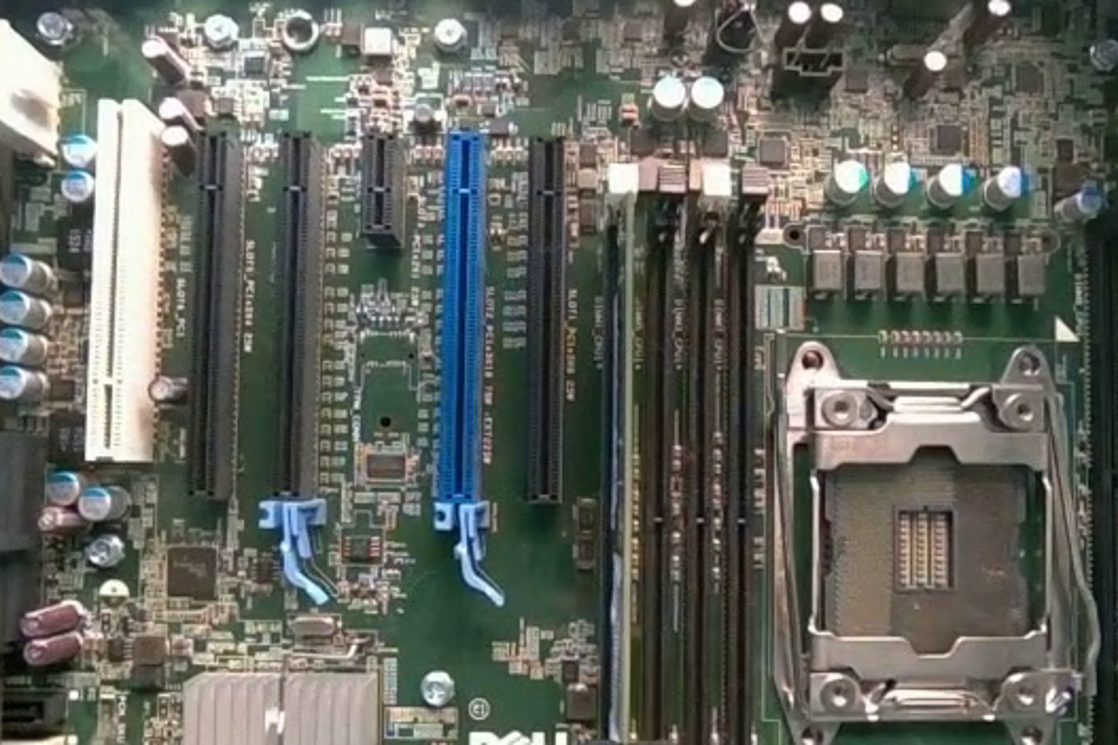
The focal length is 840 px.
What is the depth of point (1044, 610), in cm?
20.9
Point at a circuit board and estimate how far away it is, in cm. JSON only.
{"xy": [194, 603], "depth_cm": 20.9}
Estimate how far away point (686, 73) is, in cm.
21.8
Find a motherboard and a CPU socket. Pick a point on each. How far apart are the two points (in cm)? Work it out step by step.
Motherboard: at (688, 361), depth ≈ 21.3 cm
CPU socket: at (930, 588), depth ≈ 21.1 cm
Offset in the image plane ≈ 8.4 cm
Depth offset = 21.3 - 21.1 = 0.2 cm
Straight-line distance = sqrt(offset in the image plane^2 + depth offset^2) = sqrt(8.4^2 + 0.2^2) = 8.4 cm
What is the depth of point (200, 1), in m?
0.215
